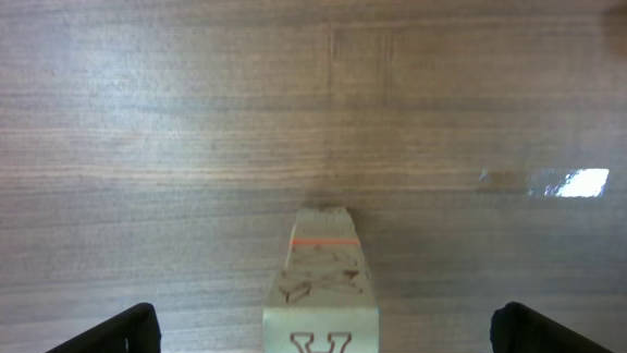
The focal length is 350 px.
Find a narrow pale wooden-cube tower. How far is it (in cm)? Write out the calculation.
Position in the image: (322, 309)
Endpoints: (268, 300), (375, 300)
Size in the image = 375 − 268 = 107 px
Actual size ≈ 2.9 cm
Distance = focal length × actual size ÷ size in the image = 350 × 2.9 ÷ 107 = 9.5 cm
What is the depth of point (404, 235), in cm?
24.3
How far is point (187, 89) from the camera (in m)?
0.223
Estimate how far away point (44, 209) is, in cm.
23.2
